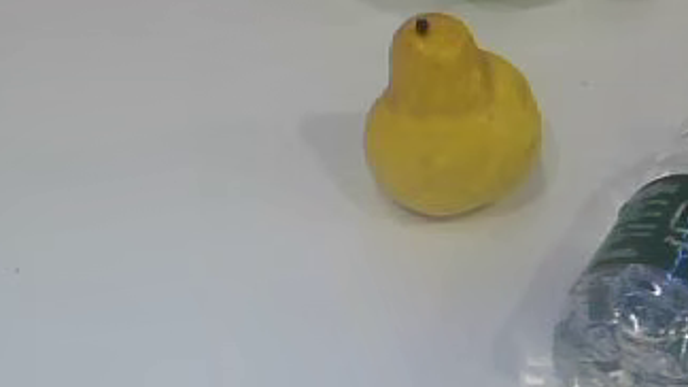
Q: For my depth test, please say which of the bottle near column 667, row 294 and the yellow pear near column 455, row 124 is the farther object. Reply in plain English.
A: The yellow pear is deeper.
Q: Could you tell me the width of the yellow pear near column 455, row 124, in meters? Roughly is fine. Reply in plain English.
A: I'd estimate 0.07m.
